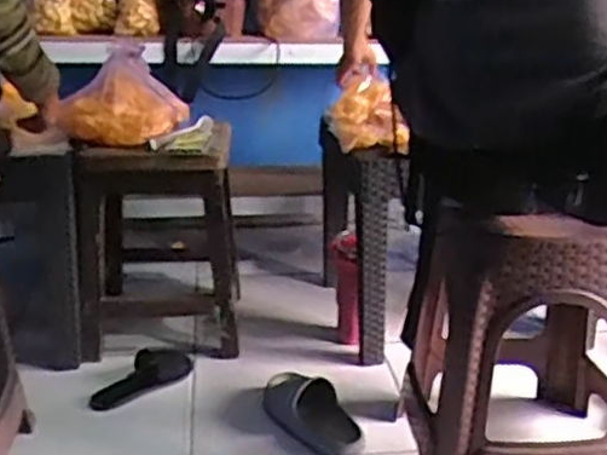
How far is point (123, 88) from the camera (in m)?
1.532
